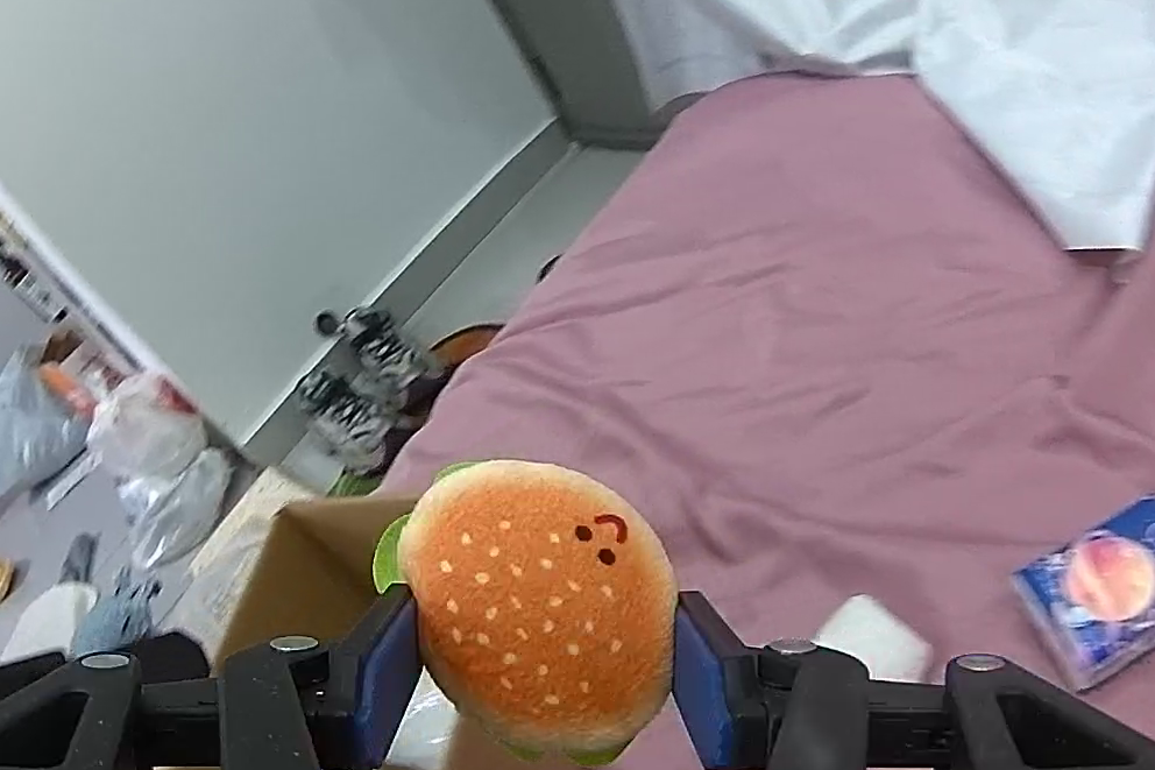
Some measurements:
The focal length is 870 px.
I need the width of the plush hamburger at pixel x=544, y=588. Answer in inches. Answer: 1.5 in
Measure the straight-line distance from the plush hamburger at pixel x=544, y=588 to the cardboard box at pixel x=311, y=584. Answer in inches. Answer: 13.1 in
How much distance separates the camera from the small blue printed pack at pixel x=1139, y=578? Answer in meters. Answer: 0.255 m
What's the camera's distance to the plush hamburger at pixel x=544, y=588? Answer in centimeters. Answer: 12.5 cm
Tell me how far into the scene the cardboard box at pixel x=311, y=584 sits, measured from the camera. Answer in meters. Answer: 0.428 m
